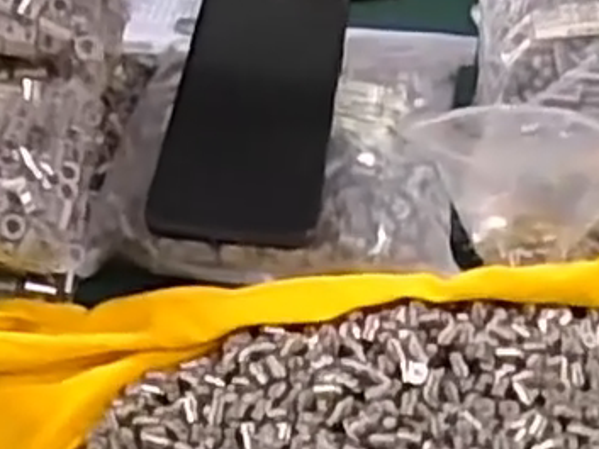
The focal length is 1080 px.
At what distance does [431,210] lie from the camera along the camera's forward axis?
0.511m

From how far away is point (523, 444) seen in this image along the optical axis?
0.410 m

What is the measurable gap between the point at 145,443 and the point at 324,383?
0.076 meters

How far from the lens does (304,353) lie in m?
0.446

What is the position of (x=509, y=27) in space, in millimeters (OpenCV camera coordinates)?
(111, -104, 580)

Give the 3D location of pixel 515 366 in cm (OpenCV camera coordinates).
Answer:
(8.6, 5.7, 43.7)

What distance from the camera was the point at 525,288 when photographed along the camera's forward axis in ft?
1.555

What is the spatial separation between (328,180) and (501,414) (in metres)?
0.142

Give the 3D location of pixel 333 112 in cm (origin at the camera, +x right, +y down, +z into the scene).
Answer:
(1.6, -5.5, 53.0)

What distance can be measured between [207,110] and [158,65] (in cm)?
10.2

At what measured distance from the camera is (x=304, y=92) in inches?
20.78

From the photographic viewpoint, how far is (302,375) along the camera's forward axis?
17.25 inches

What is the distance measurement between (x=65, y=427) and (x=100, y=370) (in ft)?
0.098

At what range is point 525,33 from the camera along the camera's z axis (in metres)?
0.572

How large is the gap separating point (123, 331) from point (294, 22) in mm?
186

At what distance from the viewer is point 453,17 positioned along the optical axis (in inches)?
26.70

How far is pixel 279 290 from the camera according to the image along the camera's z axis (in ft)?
1.544
